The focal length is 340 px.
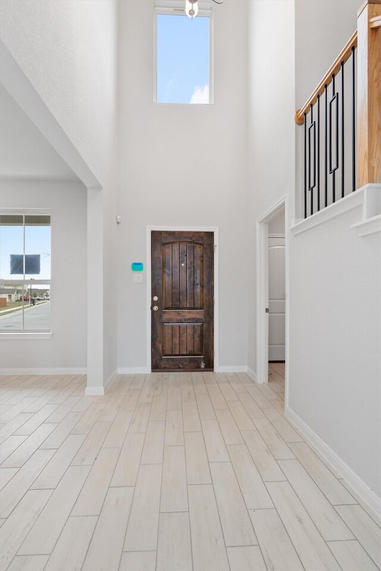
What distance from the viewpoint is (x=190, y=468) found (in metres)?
2.24

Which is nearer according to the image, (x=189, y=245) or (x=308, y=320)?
(x=308, y=320)

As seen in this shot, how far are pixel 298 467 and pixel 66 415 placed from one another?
7.02ft

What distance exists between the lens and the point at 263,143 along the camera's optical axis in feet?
13.3

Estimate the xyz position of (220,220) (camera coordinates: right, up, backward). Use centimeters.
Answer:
(44, 94, -488)

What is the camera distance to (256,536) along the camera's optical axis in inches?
63.7

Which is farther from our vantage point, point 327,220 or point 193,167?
point 193,167

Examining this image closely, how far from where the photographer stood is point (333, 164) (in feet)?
9.61

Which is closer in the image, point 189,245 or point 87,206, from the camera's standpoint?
point 87,206

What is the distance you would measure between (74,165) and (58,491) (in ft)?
8.63

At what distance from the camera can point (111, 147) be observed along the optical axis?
4293 millimetres

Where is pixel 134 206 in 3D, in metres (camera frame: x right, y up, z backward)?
(-0.80, 1.13, -4.80)

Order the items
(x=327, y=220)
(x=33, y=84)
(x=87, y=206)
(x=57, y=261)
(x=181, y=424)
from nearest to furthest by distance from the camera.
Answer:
1. (x=33, y=84)
2. (x=327, y=220)
3. (x=181, y=424)
4. (x=87, y=206)
5. (x=57, y=261)

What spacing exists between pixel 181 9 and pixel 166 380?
5.43 m

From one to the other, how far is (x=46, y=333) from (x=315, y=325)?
3.64 m

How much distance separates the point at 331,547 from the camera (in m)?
1.54

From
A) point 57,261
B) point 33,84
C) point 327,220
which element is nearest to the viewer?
point 33,84

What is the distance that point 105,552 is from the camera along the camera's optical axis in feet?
4.99

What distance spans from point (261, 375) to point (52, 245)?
130 inches

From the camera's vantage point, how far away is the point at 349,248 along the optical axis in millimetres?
2096

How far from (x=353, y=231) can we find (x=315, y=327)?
2.84 ft

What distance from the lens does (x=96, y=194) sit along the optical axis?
3.83m

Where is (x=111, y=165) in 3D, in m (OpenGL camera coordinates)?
(-1.01, 1.53, -4.29)
